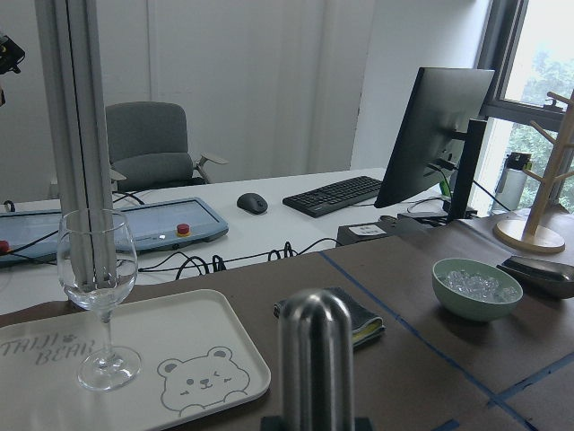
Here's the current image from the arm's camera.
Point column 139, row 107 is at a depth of 1907 mm.
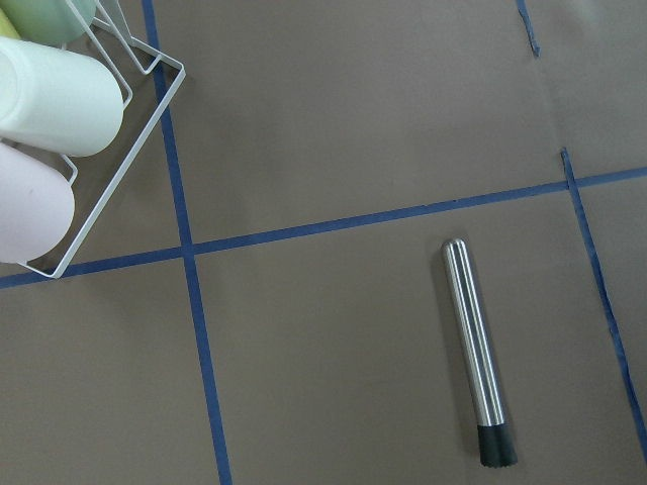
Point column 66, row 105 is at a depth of 299 mm.
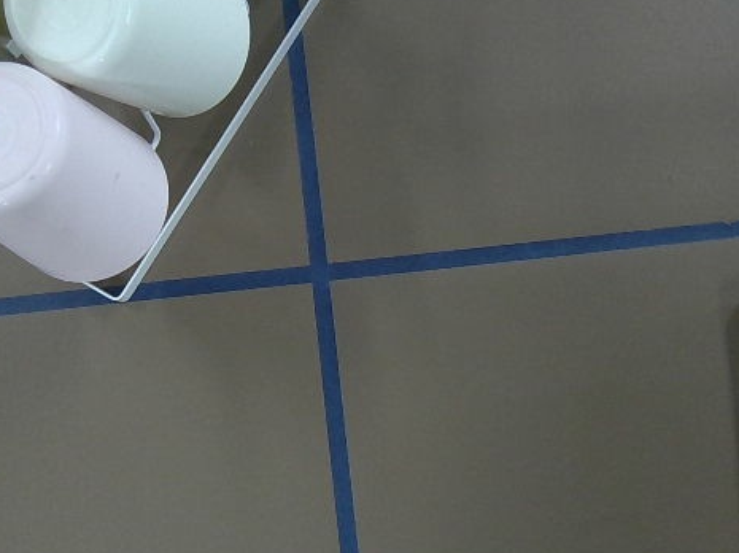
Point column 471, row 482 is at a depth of 412 mm.
